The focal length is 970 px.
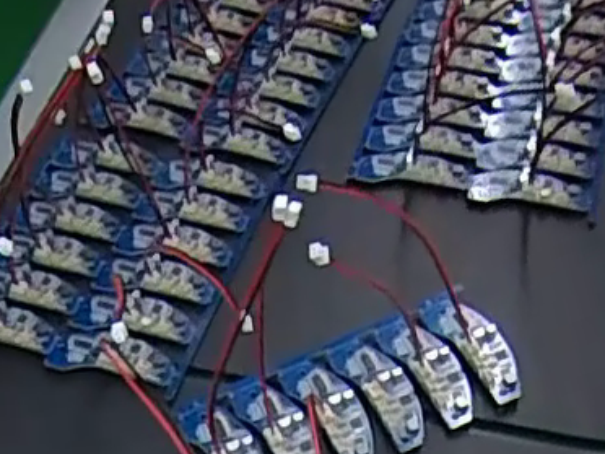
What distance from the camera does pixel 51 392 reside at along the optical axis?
1.559 ft

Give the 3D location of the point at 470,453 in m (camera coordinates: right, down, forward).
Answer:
(0.078, 0.105, 0.447)

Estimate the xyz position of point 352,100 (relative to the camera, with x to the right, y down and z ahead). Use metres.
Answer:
(0.031, -0.080, 0.613)

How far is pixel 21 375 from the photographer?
481mm

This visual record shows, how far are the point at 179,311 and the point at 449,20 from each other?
28.3 centimetres

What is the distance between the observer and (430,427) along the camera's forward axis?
0.452 metres

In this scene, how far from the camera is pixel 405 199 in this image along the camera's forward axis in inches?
21.61

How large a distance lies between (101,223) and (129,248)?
24 mm

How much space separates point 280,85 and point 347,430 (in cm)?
24.8

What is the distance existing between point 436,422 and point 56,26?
0.398 metres

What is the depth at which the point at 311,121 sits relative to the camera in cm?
59.7

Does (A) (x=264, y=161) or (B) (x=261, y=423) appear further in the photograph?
(A) (x=264, y=161)

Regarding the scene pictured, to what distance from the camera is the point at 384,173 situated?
0.562 metres

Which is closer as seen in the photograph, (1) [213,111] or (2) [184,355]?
(2) [184,355]

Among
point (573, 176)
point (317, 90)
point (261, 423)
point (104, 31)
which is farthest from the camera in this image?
point (317, 90)

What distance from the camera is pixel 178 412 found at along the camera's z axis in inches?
18.23

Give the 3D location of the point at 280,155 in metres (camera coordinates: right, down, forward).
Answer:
(-0.013, -0.042, 0.574)

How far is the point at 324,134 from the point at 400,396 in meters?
0.202

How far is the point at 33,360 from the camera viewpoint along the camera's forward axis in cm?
48.5

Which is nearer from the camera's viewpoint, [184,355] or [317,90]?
[184,355]

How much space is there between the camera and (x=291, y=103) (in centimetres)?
60.1

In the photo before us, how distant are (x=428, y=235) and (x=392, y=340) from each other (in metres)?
0.078

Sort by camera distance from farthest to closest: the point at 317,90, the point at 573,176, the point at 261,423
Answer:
the point at 317,90, the point at 573,176, the point at 261,423
